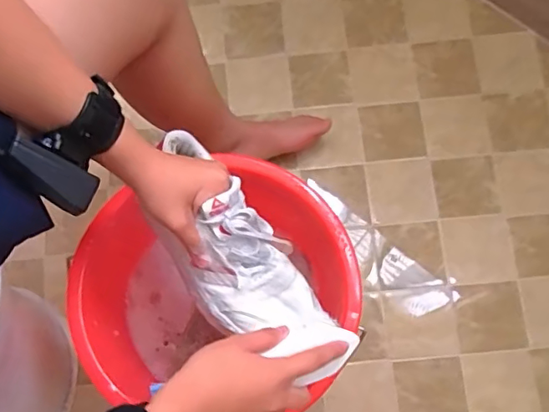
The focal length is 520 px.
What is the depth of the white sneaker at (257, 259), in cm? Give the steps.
Edges: (161, 144), (338, 372)
Physical span parallel to the image plane ~ 25.7 cm
Span in the image = sqrt((338 - 161)**2 + (372 - 144)**2) = 289 px
Distance from the camera = focal length * physical span / span in the image = 520 * 25.7 / 289 = 46.2 cm
